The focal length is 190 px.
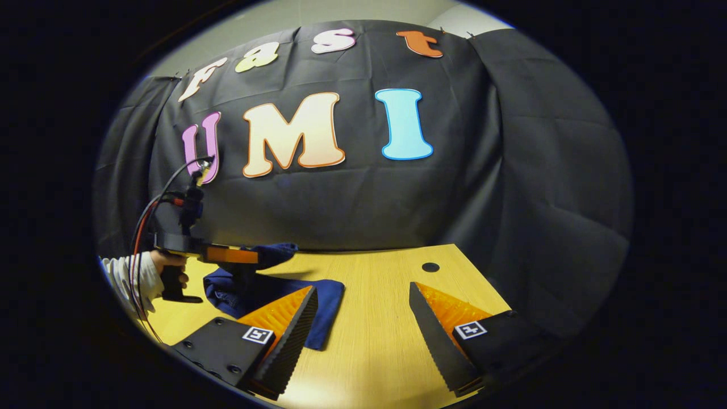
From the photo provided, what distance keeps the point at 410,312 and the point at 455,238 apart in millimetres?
418

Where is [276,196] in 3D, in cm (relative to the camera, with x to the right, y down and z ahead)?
(-31.1, -5.1, 58.7)

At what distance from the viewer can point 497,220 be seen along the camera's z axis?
62.4 centimetres

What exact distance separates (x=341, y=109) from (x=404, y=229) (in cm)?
52.5

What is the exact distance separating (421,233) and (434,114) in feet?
1.603

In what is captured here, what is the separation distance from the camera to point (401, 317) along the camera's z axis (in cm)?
33.4

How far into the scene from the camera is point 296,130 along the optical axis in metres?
0.537

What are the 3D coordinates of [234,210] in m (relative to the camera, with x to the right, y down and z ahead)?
(-0.534, 0.007, 0.607)

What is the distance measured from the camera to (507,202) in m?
0.580

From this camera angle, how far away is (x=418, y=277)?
1.563 ft

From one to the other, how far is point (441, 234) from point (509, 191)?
361mm

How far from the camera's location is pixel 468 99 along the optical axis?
1.607ft

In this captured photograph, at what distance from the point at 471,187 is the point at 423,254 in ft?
1.098

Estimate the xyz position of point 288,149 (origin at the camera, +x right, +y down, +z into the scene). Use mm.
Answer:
(-256, -228, 548)

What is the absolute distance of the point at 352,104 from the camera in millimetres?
529

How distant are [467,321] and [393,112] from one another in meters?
0.626

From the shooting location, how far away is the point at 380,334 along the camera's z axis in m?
0.287

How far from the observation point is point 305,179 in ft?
1.879
